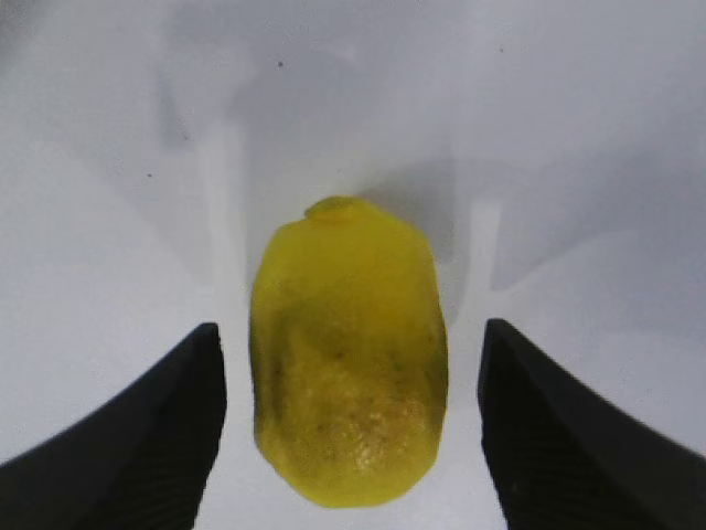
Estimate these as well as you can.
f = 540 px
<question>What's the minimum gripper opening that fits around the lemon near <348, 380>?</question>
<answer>about 3.9 centimetres</answer>
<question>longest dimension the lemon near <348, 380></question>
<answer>about 6.1 centimetres</answer>
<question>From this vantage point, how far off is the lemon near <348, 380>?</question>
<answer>about 9.8 centimetres</answer>
